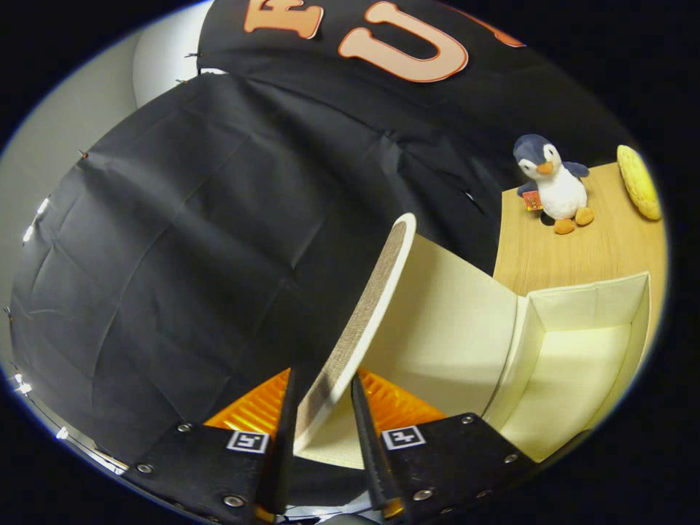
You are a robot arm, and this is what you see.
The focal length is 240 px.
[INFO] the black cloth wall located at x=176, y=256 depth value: 51.2 cm
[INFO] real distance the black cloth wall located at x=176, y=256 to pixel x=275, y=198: 34.1 cm
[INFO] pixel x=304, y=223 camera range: 67.4 cm
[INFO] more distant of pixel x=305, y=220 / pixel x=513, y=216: pixel x=305, y=220
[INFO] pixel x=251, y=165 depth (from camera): 63.9 cm
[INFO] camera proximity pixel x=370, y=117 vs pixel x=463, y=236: pixel x=370, y=117
